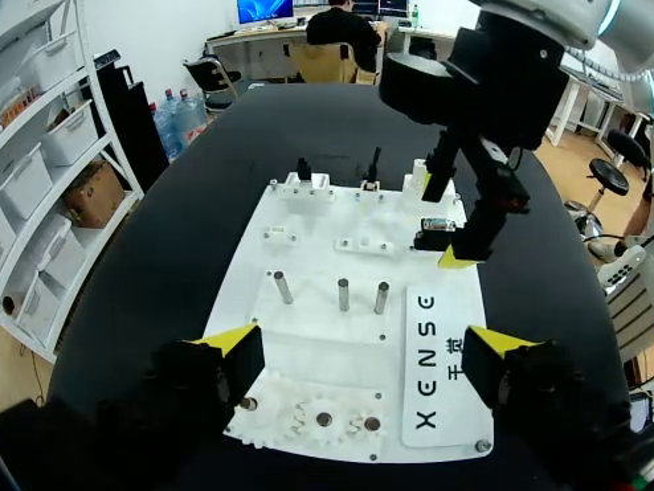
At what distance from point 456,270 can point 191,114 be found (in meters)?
2.031

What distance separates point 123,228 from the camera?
13.41 inches

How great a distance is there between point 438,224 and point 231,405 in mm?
227

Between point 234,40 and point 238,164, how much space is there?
8.052ft

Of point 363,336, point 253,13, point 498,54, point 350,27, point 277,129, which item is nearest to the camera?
point 498,54

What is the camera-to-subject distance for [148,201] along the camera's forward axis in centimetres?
37.7

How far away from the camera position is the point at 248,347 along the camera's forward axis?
100 mm

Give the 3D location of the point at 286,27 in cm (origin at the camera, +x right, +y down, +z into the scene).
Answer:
(-45.4, -201.3, 200.2)

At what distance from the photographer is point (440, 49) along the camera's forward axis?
2.149m

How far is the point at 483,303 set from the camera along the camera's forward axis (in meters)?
0.235

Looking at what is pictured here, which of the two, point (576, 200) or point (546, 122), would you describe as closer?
point (546, 122)

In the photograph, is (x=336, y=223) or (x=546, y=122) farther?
(x=336, y=223)

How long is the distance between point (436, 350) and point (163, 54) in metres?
2.545

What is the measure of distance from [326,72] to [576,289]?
1790mm

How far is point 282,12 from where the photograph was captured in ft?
7.101

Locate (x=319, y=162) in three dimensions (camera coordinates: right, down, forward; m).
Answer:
(-0.013, -0.125, 0.408)

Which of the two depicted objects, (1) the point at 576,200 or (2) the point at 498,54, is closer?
(2) the point at 498,54

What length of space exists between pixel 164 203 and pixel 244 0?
308.2cm

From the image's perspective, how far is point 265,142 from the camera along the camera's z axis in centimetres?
46.3

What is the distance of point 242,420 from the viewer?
0.577 ft

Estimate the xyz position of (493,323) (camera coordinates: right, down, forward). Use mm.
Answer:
(152, 76, 220)

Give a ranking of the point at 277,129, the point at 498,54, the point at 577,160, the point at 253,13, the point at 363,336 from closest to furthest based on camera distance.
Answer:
the point at 498,54 < the point at 363,336 < the point at 277,129 < the point at 577,160 < the point at 253,13

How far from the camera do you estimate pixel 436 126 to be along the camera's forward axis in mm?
485
